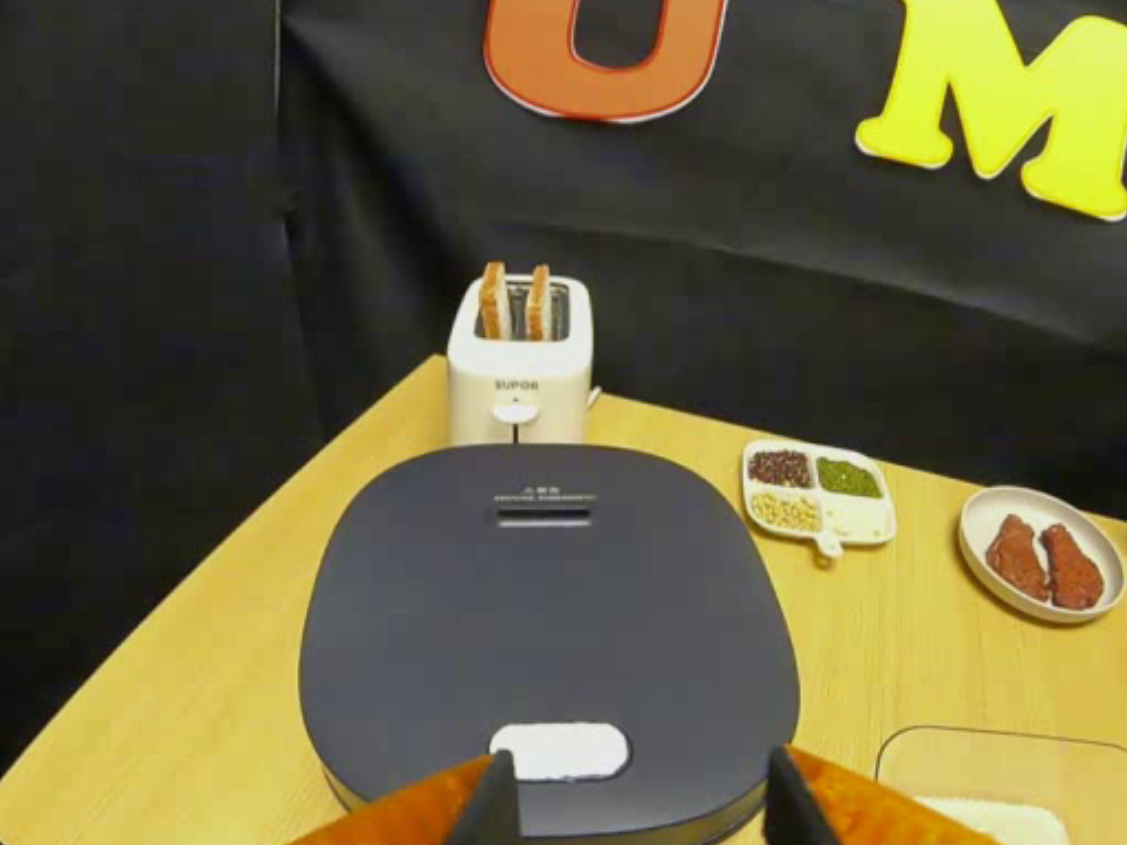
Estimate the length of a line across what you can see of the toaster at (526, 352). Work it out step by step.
True size ≈ 11.3 cm
Opposite edges: (446, 354), (592, 351)
Size in the image = √((592 - 446)² + (354 - 351)²) = 146 px
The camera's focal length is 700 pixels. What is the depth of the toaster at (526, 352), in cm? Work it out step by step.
Depth = focal length × true size / size in the image = 700 × 11.3 / 146 = 54.2 cm
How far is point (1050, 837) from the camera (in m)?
0.348
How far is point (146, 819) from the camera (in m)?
0.278
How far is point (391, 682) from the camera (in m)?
0.229
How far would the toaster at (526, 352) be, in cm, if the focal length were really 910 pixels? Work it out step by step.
Depth = focal length × true size / size in the image = 910 × 11.3 / 146 = 70.4 cm
